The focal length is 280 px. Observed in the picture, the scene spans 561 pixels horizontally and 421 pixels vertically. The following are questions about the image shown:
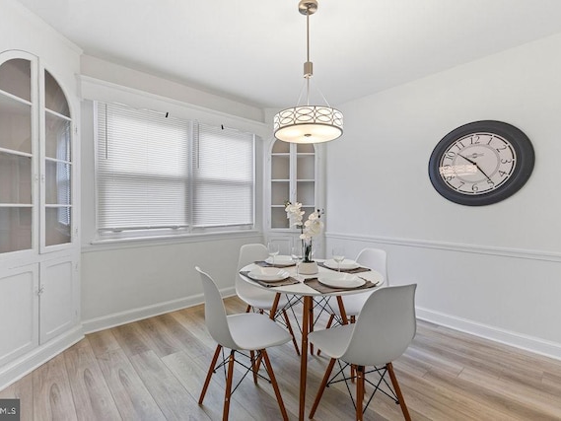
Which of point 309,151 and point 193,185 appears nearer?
point 193,185

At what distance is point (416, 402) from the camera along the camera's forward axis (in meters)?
1.85

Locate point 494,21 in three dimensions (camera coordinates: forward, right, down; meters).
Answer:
(2.26, 1.66, -1.48)

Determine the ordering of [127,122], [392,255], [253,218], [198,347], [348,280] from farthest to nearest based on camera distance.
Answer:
[253,218], [392,255], [127,122], [198,347], [348,280]

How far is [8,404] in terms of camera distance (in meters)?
1.65

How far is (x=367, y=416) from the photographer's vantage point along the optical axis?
1705mm

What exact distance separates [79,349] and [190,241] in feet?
4.95

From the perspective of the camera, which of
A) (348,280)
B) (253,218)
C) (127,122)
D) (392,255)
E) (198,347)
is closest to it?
(348,280)

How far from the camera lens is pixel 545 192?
8.25ft

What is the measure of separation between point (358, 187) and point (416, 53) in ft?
5.37

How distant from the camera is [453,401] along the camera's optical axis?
6.16ft

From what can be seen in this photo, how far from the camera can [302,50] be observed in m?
2.59

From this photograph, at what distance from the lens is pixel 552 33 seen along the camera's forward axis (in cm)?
245

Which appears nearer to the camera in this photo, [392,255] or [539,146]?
[539,146]

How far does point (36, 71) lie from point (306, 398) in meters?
3.16

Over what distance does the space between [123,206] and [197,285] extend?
4.30ft

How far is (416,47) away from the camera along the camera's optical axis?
2.60m

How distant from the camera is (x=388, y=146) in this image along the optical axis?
11.5 ft

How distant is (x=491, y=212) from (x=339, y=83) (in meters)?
2.10

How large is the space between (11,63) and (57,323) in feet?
6.86

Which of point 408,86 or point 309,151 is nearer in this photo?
point 408,86

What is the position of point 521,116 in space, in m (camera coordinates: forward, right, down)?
(2.62, 2.16, -0.85)

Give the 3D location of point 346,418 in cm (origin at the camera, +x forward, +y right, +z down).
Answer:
(169, 39, 125)
